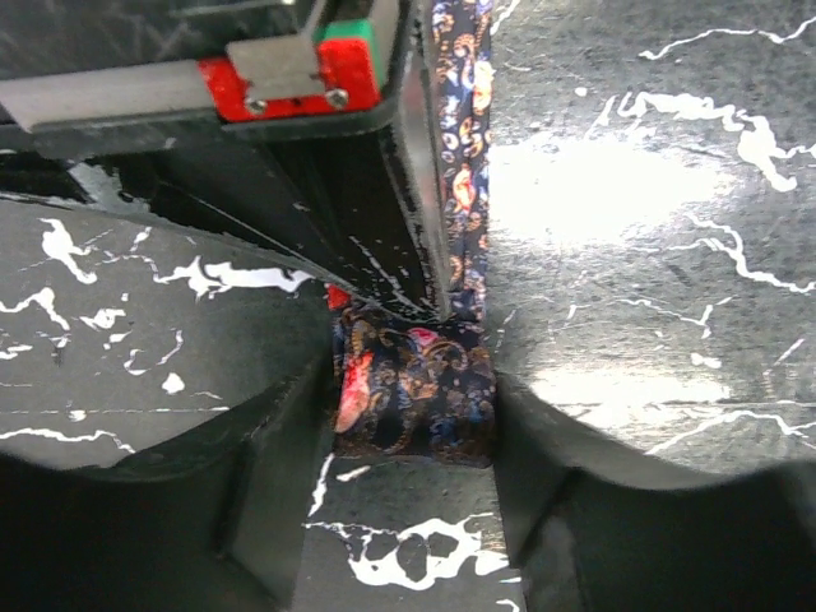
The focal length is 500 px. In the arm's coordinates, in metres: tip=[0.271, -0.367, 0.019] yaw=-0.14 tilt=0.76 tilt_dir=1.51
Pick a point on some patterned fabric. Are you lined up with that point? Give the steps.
Patterned fabric: pixel (417, 385)
Going straight down, the gripper lands at: (403, 375)
Error right in the image ≈ 0.005 m
Error up in the image ≈ 0.004 m
Image right, in the arm's axes = (cos(yaw), sin(yaw)) = (cos(-0.14), sin(-0.14)) = (0.990, -0.140)
Image up, in the arm's axes = (-sin(yaw), cos(yaw)) = (0.140, 0.990)
Move = error right * image right + error up * image up = 0.005 * (0.990, -0.140) + 0.004 * (0.140, 0.990) = (0.006, 0.003) m
Target = tip + move = (0.271, -0.367) + (0.006, 0.003) = (0.277, -0.364) m
Distance to move = sqrt(0.006^2 + 0.003^2) = 0.007 m
Lined up (within 0.02 m)? 0.007 < 0.02, so yes
